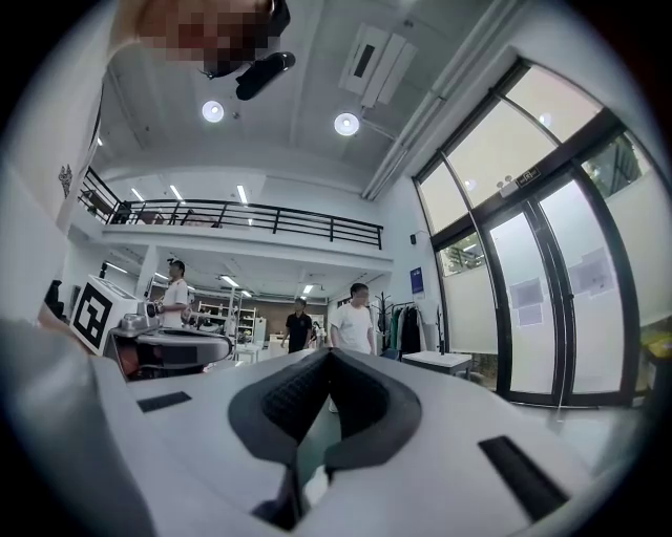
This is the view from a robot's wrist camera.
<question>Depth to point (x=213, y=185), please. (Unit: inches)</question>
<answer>143in</answer>
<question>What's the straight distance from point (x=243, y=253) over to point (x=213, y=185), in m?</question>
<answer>3.05m</answer>
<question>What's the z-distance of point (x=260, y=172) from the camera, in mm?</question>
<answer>3473mm</answer>
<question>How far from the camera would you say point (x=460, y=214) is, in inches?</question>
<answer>85in</answer>
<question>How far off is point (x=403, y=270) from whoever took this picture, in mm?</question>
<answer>3089mm</answer>
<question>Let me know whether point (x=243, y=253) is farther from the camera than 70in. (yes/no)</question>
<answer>Yes</answer>
